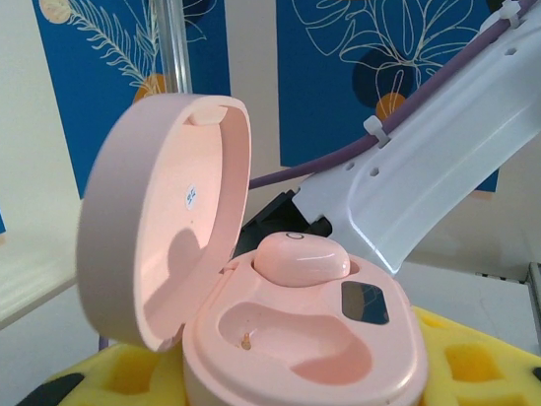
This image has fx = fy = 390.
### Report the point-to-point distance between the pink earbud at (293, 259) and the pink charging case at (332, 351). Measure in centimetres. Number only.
2.4

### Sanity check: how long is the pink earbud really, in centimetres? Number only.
2.2

